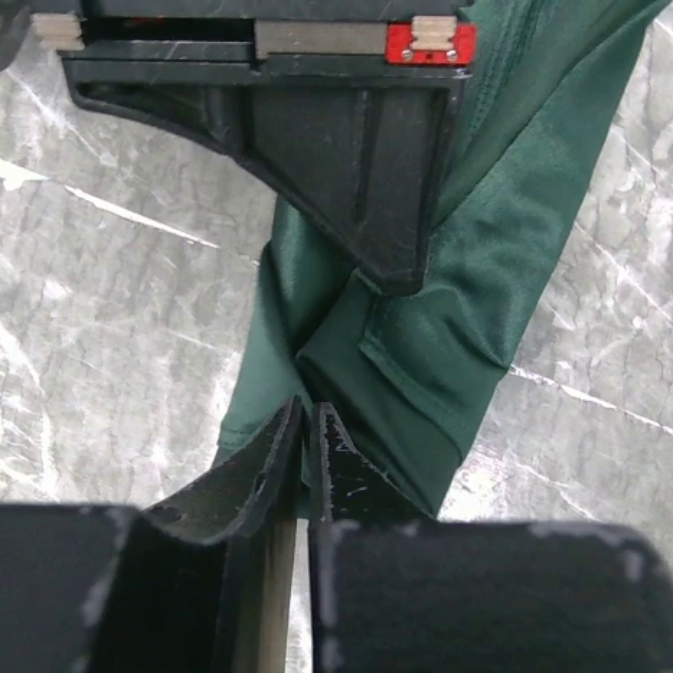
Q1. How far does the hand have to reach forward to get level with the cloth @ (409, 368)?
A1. 4.5 centimeters

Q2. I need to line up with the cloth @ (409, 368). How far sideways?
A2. Right: 3.5 centimeters

